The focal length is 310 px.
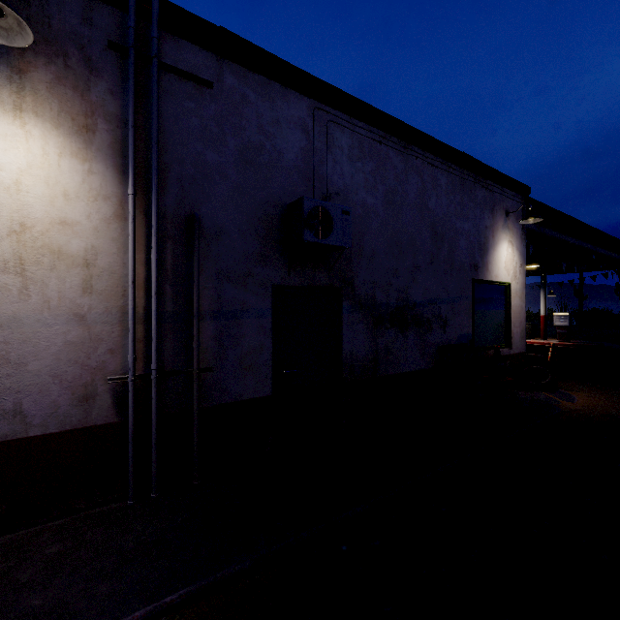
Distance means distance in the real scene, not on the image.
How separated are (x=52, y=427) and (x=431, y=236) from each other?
601 cm

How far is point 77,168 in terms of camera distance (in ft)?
9.32

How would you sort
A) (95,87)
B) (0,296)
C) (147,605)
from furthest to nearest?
(95,87) > (0,296) > (147,605)

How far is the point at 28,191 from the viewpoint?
8.71 feet

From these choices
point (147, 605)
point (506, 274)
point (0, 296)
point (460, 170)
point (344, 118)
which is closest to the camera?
point (147, 605)

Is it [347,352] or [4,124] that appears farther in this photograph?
[347,352]

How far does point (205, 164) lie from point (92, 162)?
108 cm

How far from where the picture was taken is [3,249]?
8.43 feet

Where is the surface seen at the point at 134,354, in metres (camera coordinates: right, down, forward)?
(-1.70, 0.43, 2.99)

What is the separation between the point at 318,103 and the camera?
4363mm

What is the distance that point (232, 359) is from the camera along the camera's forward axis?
12.0ft

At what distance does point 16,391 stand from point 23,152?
6.66 ft

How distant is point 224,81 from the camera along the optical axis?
361 cm

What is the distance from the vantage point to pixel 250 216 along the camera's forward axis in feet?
12.4

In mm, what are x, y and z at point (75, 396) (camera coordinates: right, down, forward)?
(-2148, 793, 2834)

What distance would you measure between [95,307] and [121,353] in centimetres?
49

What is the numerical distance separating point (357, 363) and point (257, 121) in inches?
141

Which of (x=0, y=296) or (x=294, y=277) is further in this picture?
(x=294, y=277)

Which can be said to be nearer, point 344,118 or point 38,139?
point 38,139

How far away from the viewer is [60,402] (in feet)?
9.11

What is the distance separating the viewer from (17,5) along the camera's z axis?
8.59ft

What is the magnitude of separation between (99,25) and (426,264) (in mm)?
5353

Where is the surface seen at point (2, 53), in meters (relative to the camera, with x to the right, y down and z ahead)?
(-2.55, -2.12, 2.57)
